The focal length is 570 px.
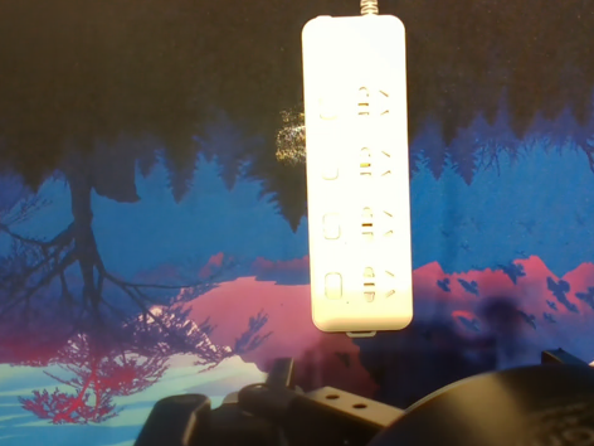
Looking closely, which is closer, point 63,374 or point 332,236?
point 332,236

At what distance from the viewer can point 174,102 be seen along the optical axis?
42.9 centimetres

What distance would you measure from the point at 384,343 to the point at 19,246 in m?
0.283

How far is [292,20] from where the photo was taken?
42.4 cm

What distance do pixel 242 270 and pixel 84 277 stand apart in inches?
4.65

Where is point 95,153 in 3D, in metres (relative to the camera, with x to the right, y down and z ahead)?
(-0.151, -0.052, 0.432)

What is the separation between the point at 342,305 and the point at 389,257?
0.047 m

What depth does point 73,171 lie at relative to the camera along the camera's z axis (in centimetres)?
43.3

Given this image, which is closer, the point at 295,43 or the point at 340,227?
the point at 340,227

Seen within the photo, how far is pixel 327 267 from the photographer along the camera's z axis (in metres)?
0.399

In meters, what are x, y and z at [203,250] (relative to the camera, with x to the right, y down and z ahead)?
(-0.070, 0.020, 0.430)

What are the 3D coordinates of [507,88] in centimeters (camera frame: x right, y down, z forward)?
(15.6, -9.9, 41.9)

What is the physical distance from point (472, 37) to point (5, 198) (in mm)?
367

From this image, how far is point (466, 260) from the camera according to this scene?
421 millimetres

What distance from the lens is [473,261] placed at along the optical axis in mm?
421

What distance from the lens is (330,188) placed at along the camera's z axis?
39.9 cm

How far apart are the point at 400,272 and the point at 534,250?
10.8 cm

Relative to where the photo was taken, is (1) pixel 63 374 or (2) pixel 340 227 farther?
(1) pixel 63 374

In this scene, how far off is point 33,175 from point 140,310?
0.128 meters

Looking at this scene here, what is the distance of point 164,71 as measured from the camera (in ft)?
1.407

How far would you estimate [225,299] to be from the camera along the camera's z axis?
1.410 ft
